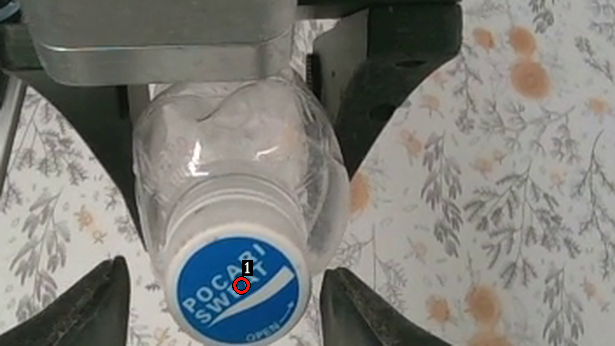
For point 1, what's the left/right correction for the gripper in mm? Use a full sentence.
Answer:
Relative to the jaws, the side-to-side position of point 1 is 4 mm to the right.
